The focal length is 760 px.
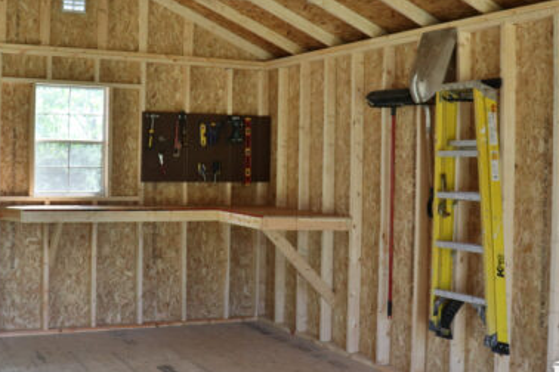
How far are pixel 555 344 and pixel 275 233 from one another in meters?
2.83

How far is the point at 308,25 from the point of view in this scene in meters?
6.97

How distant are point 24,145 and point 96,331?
6.46ft

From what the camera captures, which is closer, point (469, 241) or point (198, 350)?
point (469, 241)

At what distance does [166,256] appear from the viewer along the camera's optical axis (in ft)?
26.2

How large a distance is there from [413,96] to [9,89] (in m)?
3.96

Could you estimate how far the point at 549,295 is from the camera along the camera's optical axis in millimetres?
4818

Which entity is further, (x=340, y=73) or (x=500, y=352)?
(x=340, y=73)

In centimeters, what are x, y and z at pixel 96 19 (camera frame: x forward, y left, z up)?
(767, 186, 169)

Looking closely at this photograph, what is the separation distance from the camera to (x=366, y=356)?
6680 millimetres

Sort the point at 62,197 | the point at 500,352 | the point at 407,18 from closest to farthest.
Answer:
the point at 500,352 → the point at 407,18 → the point at 62,197

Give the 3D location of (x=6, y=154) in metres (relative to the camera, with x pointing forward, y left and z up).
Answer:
(7.28, 2.61, 0.31)

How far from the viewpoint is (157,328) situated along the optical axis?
7857 mm

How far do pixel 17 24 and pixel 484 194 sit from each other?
4.84m

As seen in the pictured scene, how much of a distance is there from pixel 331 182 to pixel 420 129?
151cm

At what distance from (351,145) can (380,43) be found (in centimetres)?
97

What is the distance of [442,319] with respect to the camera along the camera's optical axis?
5.36 m

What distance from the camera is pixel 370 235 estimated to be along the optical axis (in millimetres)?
6593

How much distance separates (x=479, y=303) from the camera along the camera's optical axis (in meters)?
5.11

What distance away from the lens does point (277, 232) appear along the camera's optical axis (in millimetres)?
7059

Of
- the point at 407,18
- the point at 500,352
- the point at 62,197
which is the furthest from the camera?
the point at 62,197

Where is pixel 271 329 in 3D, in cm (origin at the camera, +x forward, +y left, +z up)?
(796, 9, -148)

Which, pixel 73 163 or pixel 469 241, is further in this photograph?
pixel 73 163
